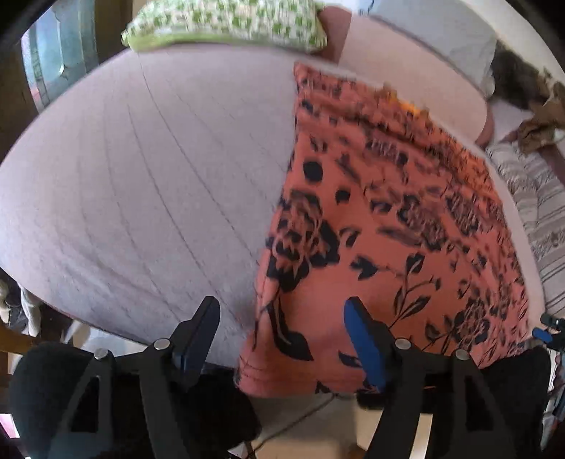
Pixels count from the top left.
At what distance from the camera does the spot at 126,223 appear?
It's about 0.147 m away.
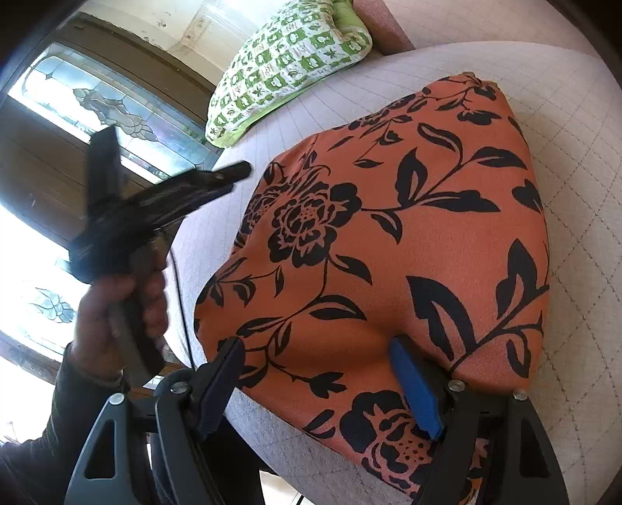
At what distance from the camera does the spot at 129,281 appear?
It's about 0.146 m away.
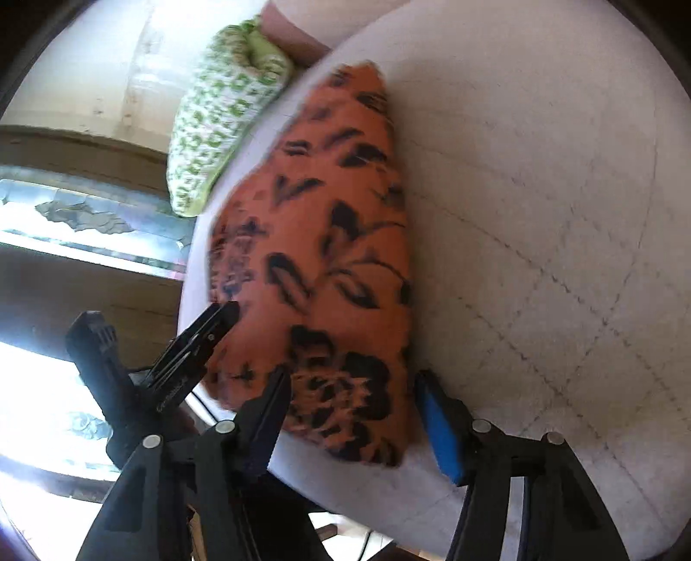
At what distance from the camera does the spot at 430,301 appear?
It's about 0.138 m away.
